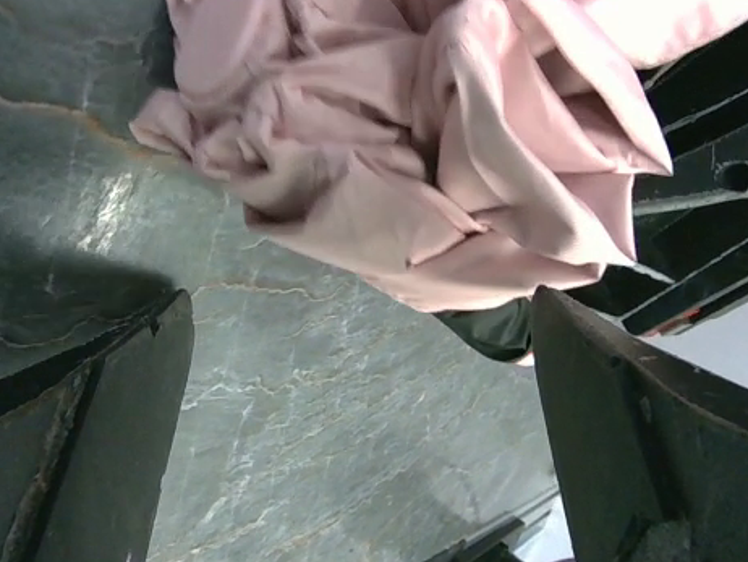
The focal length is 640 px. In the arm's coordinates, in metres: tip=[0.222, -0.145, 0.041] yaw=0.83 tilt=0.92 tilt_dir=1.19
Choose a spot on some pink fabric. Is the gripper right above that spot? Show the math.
Pink fabric: pixel (412, 91)
Spot straight below the gripper: (258, 253)
Gap right in the picture: about 0.005 m
Gap up in the picture: about 0.054 m
Picture right, in the arm's axes = (cos(yaw), sin(yaw)) = (cos(0.83), sin(0.83)) = (0.675, 0.738)
Picture up, in the arm's axes = (-sin(yaw), cos(yaw)) = (-0.738, 0.675)
Move = gap right * picture right + gap up * picture up = 0.005 * (0.675, 0.738) + 0.054 * (-0.738, 0.675) = (-0.036, 0.040) m
New position = tip + move = (0.222, -0.145) + (-0.036, 0.040) = (0.186, -0.105) m
Distance to move = sqrt((-0.036)^2 + 0.040^2) = 0.054 m
Lined up (within 0.02 m)? 0.054 >= 0.02, so no
